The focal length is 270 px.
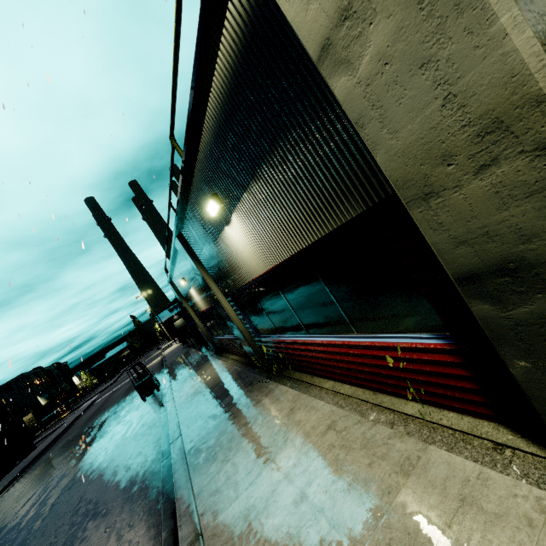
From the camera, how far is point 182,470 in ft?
18.2

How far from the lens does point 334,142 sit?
2.54m

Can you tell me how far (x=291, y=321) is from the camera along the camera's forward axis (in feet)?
19.2

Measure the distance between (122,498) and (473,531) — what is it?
7893 mm

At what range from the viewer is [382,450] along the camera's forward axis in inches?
126

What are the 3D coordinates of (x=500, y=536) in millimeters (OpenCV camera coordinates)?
(1639, 1897, 1968)

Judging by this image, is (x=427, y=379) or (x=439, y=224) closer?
(x=439, y=224)

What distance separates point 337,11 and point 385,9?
0.35 metres

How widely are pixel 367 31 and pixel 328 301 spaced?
327 centimetres

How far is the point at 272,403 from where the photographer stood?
5902 millimetres

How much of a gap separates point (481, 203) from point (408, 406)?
307cm

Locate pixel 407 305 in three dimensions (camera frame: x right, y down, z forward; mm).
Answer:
(1519, 371, 3086)

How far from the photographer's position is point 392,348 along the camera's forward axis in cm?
350

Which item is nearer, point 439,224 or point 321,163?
point 439,224

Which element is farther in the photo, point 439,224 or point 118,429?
point 118,429

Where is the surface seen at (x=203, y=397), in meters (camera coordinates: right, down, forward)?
(-2.39, 4.27, 9.39)

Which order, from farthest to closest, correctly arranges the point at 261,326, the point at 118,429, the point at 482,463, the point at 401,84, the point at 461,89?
1. the point at 118,429
2. the point at 261,326
3. the point at 482,463
4. the point at 401,84
5. the point at 461,89

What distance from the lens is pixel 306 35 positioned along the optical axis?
199 centimetres

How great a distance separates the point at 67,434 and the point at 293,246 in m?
32.3

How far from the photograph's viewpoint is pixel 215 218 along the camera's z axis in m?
5.77

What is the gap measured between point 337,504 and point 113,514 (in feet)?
20.7

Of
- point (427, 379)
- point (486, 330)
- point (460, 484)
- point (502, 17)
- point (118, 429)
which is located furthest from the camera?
point (118, 429)

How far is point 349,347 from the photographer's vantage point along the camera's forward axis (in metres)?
4.31
